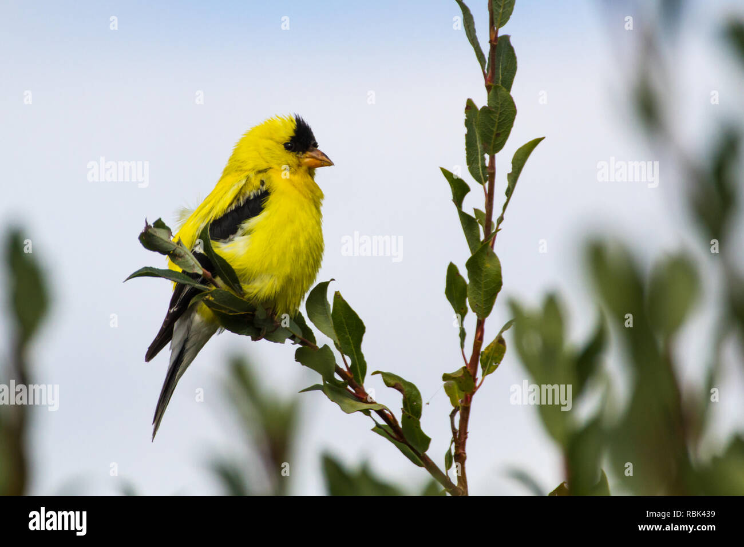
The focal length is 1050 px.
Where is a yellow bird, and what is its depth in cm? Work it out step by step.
Pixel: (252, 236)
Opposite edges: (154, 437), (308, 126)
Apparent size = sqrt((308 - 154)^2 + (437 - 126)^2) = 347 px
Actual size ≈ 11.8 cm
Depth = focal length * actual size / apparent size = 1050 * 11.8 / 347 = 35.7 cm
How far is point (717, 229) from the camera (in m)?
0.19
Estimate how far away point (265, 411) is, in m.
0.25
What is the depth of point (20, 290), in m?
0.22
